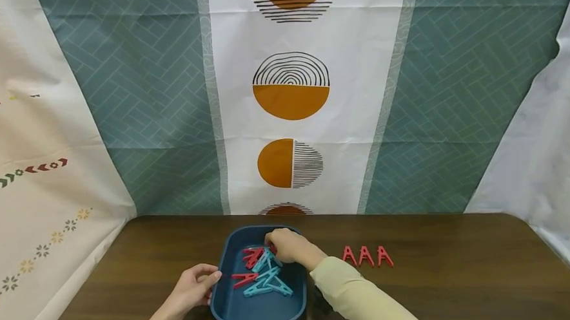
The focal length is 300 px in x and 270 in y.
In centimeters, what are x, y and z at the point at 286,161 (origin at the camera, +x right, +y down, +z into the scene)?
(0.3, 0.5, 68.9)

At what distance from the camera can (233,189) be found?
29.49 inches

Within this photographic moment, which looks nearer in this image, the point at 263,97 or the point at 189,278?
the point at 189,278

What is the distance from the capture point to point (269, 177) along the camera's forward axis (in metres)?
0.719

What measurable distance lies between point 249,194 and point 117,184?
0.304m

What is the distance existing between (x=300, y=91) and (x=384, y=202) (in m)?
0.374

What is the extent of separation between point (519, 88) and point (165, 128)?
2.300 feet

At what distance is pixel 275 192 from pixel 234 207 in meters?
0.121

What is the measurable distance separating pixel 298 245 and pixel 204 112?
1.119ft

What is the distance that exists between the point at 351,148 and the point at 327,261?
0.969 ft

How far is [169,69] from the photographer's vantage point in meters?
0.568

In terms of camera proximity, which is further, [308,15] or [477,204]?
[477,204]

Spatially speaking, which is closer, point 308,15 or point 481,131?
point 308,15

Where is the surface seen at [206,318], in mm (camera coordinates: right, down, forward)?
(-143, 321, 533)

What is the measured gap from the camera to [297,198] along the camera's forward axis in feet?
2.487

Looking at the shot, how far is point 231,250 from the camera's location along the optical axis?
2.106 ft

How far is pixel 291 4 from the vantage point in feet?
1.734

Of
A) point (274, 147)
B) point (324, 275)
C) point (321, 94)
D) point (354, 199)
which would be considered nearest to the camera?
point (324, 275)

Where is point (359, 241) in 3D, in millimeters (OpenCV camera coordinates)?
(176, 214, 712)

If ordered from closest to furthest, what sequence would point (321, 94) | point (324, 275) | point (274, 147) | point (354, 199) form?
point (324, 275) → point (321, 94) → point (274, 147) → point (354, 199)

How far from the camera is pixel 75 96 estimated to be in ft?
1.811

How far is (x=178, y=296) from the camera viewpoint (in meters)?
0.463

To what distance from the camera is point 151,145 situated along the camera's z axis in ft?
2.086
